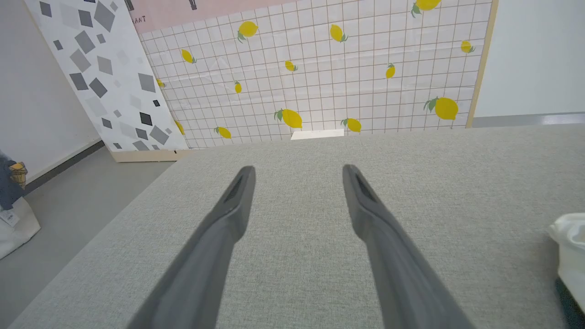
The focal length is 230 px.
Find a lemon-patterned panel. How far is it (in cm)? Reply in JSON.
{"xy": [319, 69], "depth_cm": 85.7}
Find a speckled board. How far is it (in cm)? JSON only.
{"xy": [105, 77], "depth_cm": 105.5}
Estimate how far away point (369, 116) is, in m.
0.919
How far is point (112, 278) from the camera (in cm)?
24.3
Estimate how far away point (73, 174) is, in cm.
139.9
